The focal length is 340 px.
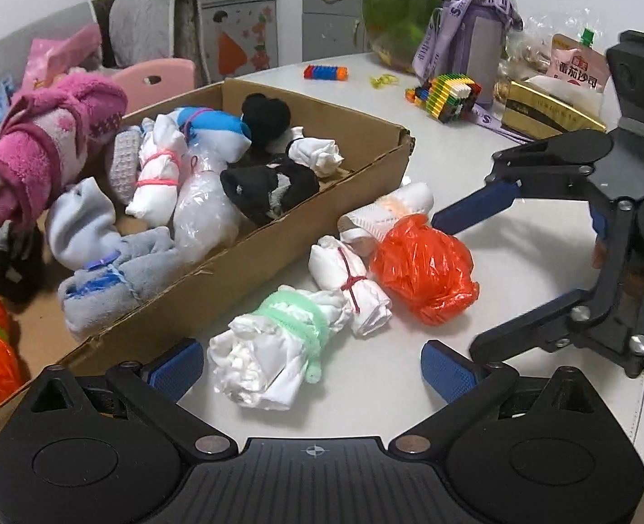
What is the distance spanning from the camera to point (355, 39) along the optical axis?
108.7 centimetres

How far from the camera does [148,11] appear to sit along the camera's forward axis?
2.372ft

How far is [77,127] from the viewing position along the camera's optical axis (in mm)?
152

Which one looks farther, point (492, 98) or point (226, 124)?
point (492, 98)

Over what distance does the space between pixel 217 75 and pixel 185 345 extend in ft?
4.607

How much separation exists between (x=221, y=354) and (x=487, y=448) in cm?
10.5

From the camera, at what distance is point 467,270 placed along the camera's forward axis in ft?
0.502

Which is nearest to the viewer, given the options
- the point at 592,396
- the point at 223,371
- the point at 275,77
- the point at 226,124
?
the point at 592,396

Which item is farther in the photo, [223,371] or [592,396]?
[223,371]

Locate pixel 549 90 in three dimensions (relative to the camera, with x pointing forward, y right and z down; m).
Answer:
(0.311, 0.284, -0.213)

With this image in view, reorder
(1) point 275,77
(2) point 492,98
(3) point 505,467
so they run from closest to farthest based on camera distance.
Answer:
1. (3) point 505,467
2. (2) point 492,98
3. (1) point 275,77

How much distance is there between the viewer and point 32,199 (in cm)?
12.5

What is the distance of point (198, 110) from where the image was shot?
24.3 centimetres

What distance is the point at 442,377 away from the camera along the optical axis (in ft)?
0.405

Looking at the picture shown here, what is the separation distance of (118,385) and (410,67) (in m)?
0.611

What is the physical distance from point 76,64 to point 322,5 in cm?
97.1

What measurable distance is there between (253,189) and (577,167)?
184 mm

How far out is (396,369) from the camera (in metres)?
0.151

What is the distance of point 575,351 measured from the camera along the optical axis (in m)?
0.153

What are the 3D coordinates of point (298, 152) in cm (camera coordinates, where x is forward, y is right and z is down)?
(24.6, -1.7, -8.2)

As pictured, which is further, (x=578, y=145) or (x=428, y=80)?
(x=428, y=80)

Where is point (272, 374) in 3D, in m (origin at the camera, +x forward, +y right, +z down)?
(0.125, -0.019, 0.044)

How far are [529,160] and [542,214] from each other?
3.67 inches
